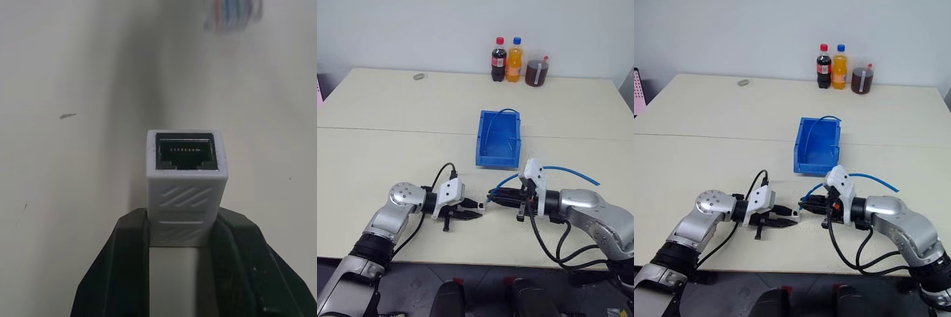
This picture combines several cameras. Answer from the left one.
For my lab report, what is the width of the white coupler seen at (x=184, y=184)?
1.9 cm
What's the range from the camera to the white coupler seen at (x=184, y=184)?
7.7 cm
